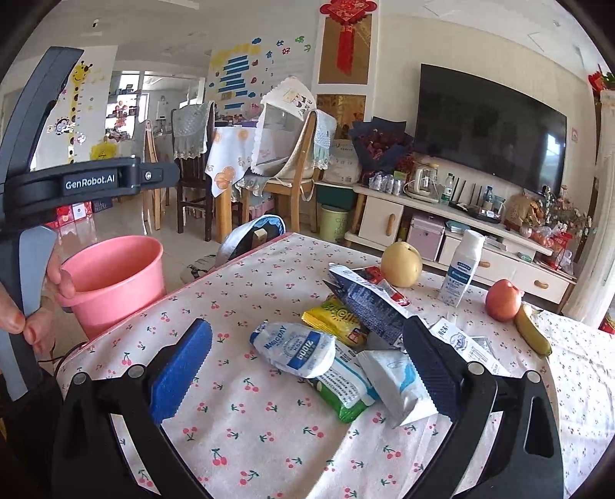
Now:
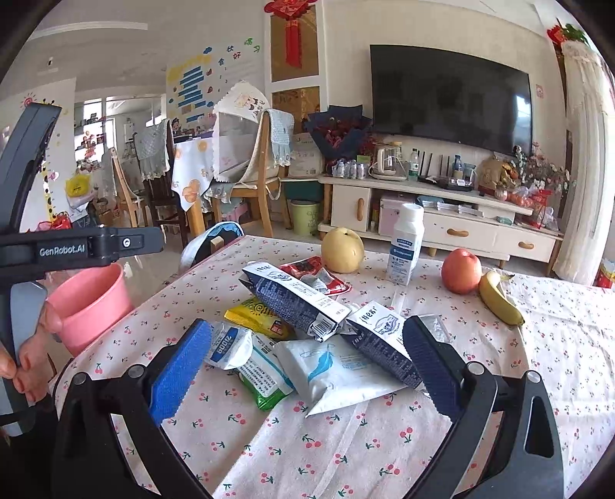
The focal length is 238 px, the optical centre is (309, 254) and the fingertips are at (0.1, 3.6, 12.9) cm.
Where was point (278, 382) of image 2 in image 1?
[362, 392]
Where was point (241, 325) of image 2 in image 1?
[319, 329]
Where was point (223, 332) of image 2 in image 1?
[303, 336]
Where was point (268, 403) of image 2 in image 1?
[350, 414]
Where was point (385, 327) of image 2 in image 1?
[457, 343]
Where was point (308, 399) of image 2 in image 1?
[398, 410]
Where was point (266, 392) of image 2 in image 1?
[349, 403]
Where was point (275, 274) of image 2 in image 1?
[361, 280]
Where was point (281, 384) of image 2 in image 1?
[363, 395]
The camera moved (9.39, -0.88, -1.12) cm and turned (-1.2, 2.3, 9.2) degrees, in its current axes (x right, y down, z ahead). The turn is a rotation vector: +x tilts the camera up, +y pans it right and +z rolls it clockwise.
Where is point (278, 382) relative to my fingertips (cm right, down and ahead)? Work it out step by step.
Same point in image 1: (362, 392)
Lens distortion: too large to triangulate
Estimated depth ≈ 21.2 cm
Right of the camera ≈ -3.0 cm
Down from the camera ≈ 12.8 cm
Offset = (right, down, depth) − fingertips = (-3.0, 12.8, 21.2) − (0.1, 3.6, 12.9) = (-3.1, 9.2, 8.3) cm
Between the fingers? no
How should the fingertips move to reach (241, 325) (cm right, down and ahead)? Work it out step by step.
Same point in image 1: (319, 329)
Lens distortion: small
Without the rotation = (319, 329) rotated by (1.2, -2.3, -9.2) degrees = (321, 322)
Disparity in x = 321 − 241 = 80 px
Pixels from centre = 321 − 309 = 12 px
Depth = (focal length × move right − pixels from centre × move ahead) ÷ disparity = (238 × 9.39 − 12 × (-1.12)) ÷ 80 = (2234.82 − (-13.44)) ÷ 80 = 2248.26 ÷ 80 = 28.1 cm
Right of the camera ≈ -8.5 cm
Down from the camera ≈ 8.9 cm
Offset = (right, down, depth) − fingertips = (-8.5, 8.9, 28.1) − (0.1, 3.6, 12.9) = (-8.6, 5.3, 15.2) cm
Between the fingers? no
